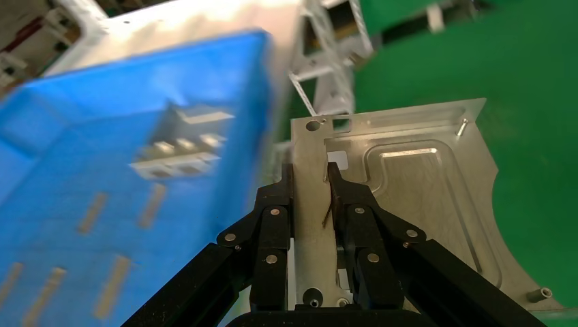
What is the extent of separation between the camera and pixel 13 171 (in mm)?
401

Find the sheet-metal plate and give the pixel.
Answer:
(408, 197)

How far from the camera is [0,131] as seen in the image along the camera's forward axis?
0.392m

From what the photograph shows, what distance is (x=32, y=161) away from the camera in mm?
420
